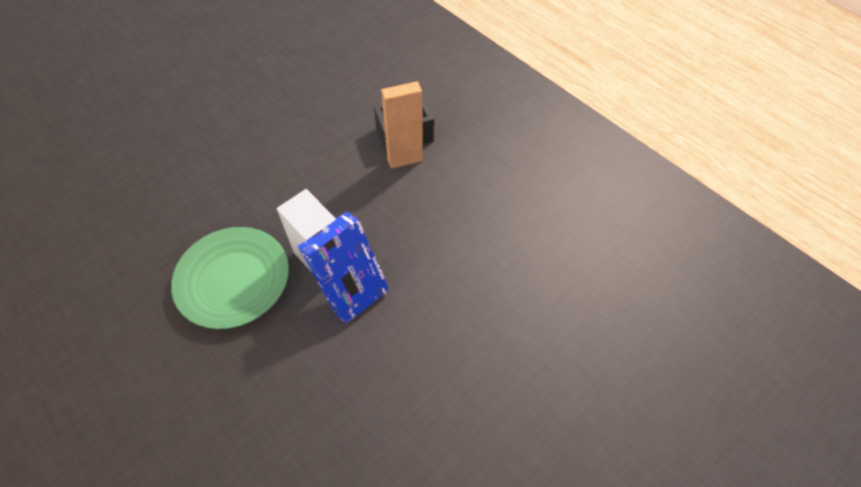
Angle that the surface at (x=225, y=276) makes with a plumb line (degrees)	90
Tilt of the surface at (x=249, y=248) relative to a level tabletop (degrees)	26
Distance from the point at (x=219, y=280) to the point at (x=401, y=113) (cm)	34.7
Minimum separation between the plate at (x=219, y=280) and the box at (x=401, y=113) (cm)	21.5
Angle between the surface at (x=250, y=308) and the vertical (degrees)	65
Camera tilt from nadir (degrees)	32
